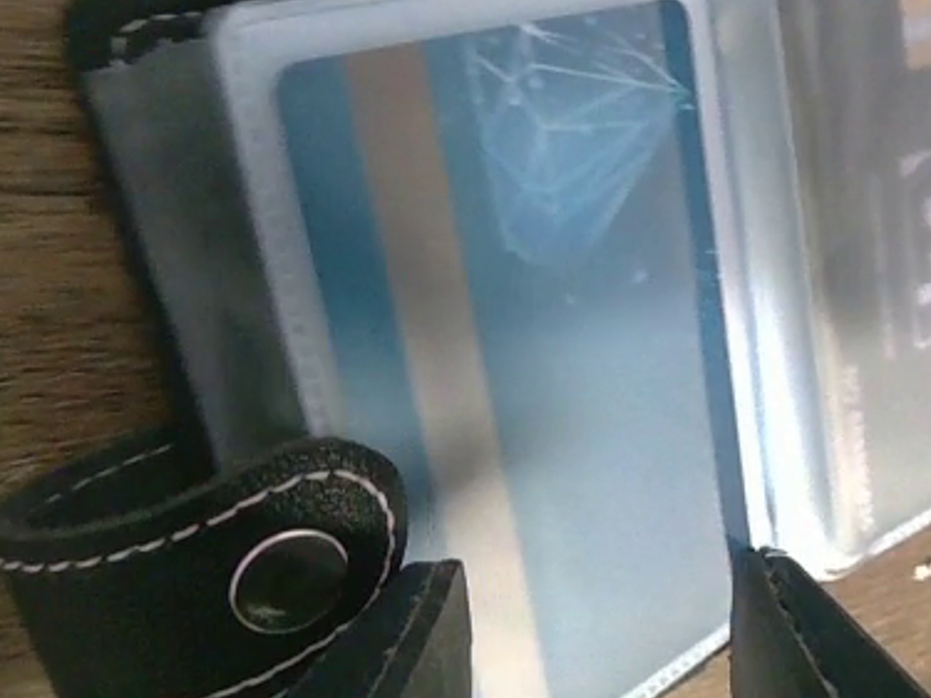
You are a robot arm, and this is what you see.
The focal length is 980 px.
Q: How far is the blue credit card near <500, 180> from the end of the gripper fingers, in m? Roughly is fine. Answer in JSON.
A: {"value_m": 0.05}
